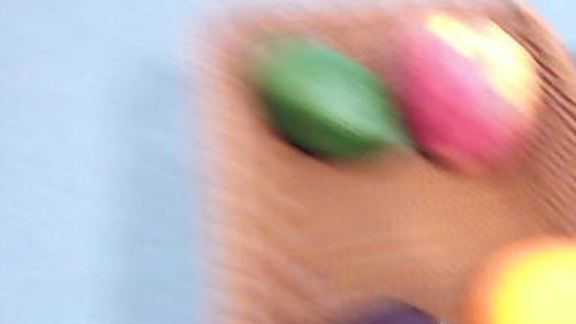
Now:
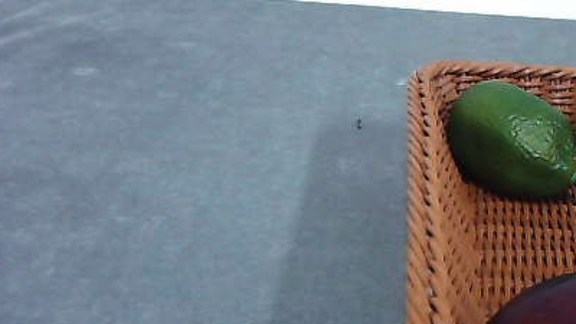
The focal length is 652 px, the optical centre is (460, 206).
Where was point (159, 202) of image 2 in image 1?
out of view
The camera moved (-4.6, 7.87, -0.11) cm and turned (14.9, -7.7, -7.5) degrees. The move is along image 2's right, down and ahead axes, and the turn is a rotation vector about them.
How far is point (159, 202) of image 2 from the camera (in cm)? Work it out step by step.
Match in image 1: out of view, so can't triangulate
Depth ≈ 36.4 cm
